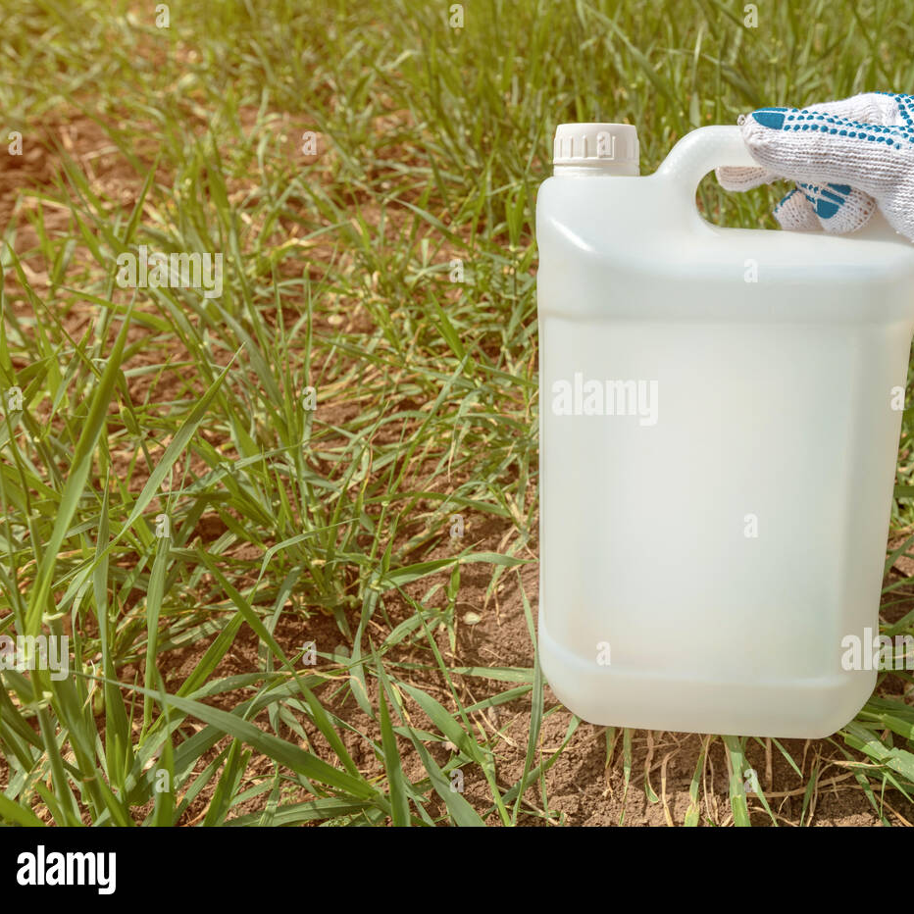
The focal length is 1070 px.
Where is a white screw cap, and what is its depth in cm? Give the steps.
Location: (595, 150)
Edge pixels: (552, 149), (639, 150)
Span in the image = √((639 - 552)² + (150 - 149)²) = 87 px
True span ≈ 4.1 cm
Depth = focal length × true span / span in the image = 1070 × 4.1 / 87 = 50.4 cm
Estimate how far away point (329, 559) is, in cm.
57.7
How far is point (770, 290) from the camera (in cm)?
47.5
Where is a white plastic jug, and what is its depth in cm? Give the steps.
Location: (710, 445)
Edge pixels: (689, 133), (731, 731)
Span in the image = √((731 - 689)² + (731 - 133)²) = 599 px
True span ≈ 27.9 cm
Depth = focal length × true span / span in the image = 1070 × 27.9 / 599 = 49.8 cm
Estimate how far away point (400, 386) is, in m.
0.71
